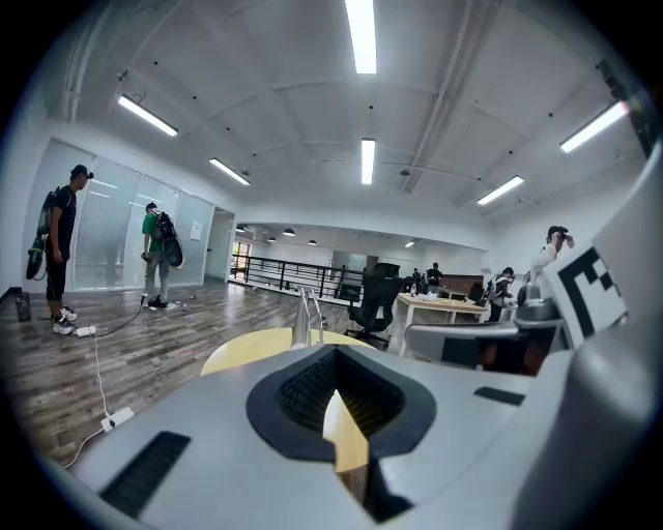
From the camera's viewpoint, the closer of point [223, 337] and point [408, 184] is point [223, 337].
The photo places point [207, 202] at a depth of three hundred fifty-two centimetres.
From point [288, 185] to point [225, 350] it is five hundred three centimetres.
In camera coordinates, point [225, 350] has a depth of forty-two centimetres.
